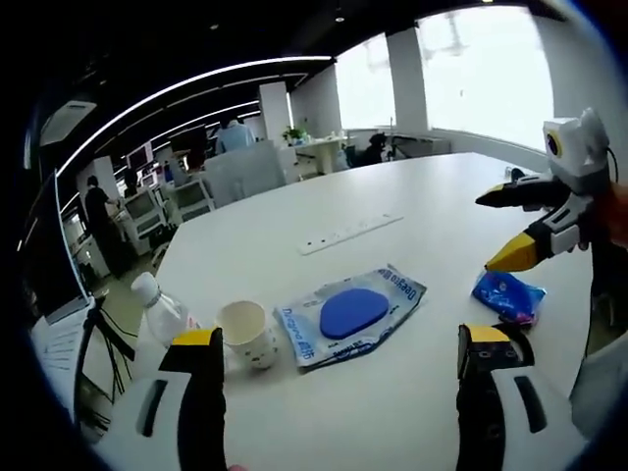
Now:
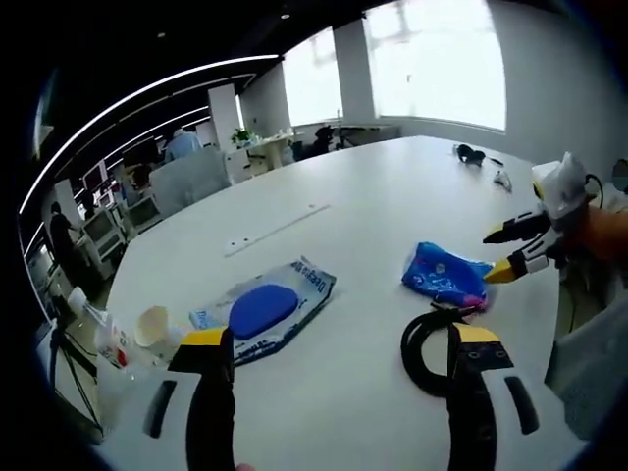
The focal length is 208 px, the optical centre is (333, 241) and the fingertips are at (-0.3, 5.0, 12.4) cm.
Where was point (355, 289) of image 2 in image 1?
[438, 299]
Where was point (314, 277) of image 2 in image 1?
[405, 285]
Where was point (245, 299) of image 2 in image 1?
[336, 301]
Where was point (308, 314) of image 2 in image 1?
[400, 319]
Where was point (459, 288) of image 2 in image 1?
[517, 306]
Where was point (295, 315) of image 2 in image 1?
[388, 319]
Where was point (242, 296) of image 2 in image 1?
[332, 297]
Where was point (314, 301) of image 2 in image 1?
[406, 308]
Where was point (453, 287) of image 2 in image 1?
[513, 304]
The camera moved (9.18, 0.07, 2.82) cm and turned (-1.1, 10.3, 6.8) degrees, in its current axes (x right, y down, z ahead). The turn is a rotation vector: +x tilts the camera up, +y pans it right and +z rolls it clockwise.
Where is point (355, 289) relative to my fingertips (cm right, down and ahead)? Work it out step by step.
Match in image 1: (438, 299)
Lens distortion: too large to triangulate
Estimated depth ≈ 30.0 cm
Right of the camera ≈ 3.3 cm
Down from the camera ≈ 7.1 cm
From the fingertips = (right, down, depth) - fingertips = (3.3, 7.1, 30.0) - (-0.3, 5.0, 12.4) = (3.6, 2.1, 17.6) cm
Between the fingers? no
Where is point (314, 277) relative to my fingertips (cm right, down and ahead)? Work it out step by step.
Match in image 1: (405, 285)
Lens distortion: too large to triangulate
Estimated depth ≈ 30.3 cm
Right of the camera = (x - centre x) * depth / focal length = (314 - 333) * 30.3 / 208 = -2.8 cm
Down from the camera = (y - centre y) * depth / focal length = (277 - 241) * 30.3 / 208 = 5.2 cm
From the fingertips = (right, down, depth) - fingertips = (-2.8, 5.2, 30.3) - (-0.3, 5.0, 12.4) = (-2.5, 0.2, 17.9) cm
Between the fingers? no
